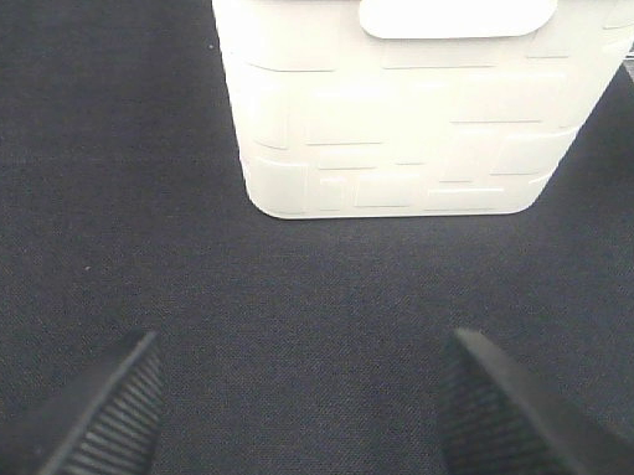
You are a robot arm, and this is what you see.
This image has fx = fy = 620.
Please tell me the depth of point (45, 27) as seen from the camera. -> 22.2 inches
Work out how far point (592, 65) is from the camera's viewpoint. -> 12.8 inches
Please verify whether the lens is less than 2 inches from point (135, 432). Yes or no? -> no
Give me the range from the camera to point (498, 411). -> 4.0 inches
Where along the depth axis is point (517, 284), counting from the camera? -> 16.6 inches
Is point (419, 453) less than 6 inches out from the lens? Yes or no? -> no
